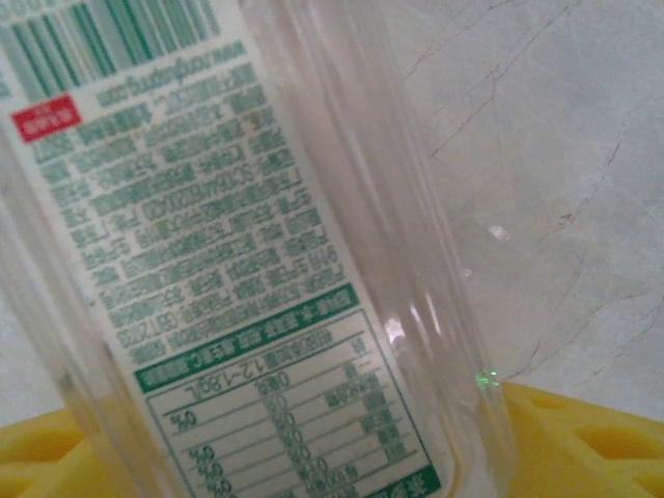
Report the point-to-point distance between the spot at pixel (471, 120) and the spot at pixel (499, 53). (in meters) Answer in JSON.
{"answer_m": 0.018}
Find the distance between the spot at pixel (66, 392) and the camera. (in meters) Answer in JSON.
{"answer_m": 0.103}
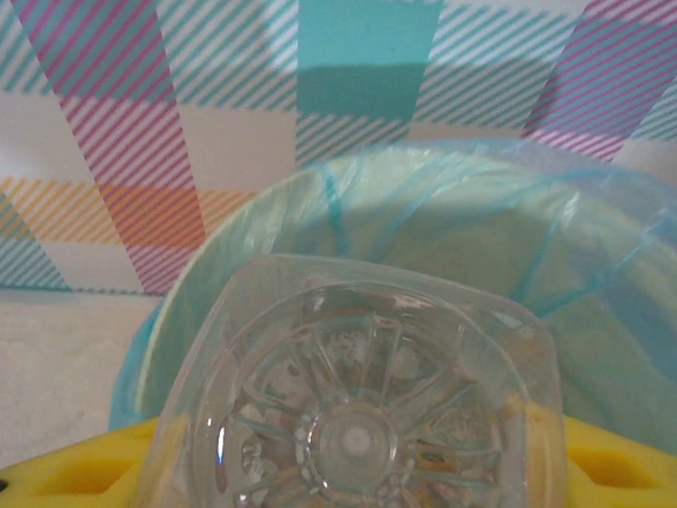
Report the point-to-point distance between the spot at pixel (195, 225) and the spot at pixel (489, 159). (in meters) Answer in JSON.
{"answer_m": 0.293}
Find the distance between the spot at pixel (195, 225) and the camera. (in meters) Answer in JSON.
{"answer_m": 0.440}
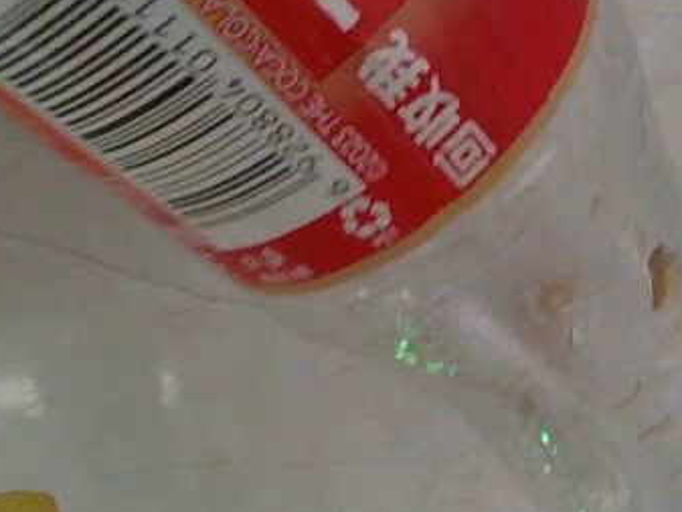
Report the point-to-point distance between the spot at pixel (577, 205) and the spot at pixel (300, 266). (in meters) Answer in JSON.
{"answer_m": 0.033}
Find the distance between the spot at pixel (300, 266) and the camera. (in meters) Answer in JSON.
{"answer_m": 0.083}
